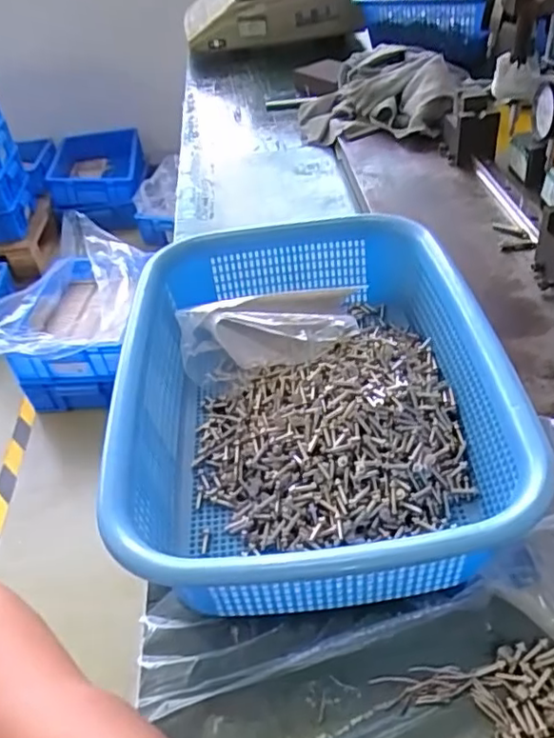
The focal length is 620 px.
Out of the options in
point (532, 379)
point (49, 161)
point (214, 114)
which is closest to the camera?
point (532, 379)

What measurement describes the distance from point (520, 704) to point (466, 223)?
16.00 inches

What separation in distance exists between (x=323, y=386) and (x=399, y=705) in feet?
0.558

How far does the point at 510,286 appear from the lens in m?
0.462

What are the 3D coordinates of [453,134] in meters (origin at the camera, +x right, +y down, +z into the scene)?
(0.182, -0.241, 0.626)

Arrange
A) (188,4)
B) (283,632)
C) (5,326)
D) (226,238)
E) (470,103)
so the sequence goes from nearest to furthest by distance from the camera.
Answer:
(283,632) < (226,238) < (470,103) < (188,4) < (5,326)

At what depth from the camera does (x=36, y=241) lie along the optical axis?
7.208 feet

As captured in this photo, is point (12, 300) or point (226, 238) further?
point (12, 300)

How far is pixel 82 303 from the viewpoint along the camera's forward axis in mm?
1786

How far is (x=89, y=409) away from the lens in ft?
5.226

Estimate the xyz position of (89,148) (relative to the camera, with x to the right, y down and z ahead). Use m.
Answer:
(-0.785, -0.924, 2.601)

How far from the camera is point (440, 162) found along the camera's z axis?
25.31 inches

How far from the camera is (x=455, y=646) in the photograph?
0.280 metres

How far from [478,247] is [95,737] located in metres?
0.444

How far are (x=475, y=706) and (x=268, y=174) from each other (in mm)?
603

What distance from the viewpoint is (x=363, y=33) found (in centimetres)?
102.8

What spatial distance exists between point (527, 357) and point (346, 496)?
16.9cm

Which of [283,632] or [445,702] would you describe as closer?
[445,702]

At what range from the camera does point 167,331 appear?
0.435 meters

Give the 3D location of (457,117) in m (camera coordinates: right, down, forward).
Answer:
(0.181, -0.252, 0.611)

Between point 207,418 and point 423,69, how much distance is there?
0.510m

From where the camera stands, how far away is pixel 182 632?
0.301 m
